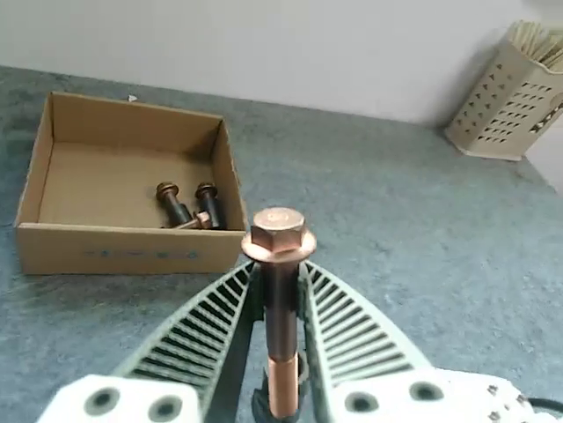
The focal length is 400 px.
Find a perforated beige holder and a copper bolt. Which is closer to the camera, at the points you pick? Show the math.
Perforated beige holder: pixel (515, 92), depth ≈ 55.9 cm
Copper bolt: pixel (280, 308), depth ≈ 12.2 cm
Depths: 12.2 < 55.9
Closer to the camera: copper bolt
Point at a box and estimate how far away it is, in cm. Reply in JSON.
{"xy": [98, 176], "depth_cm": 35.5}
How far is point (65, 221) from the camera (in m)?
0.313
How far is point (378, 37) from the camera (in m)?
0.514
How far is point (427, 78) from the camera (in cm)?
58.7
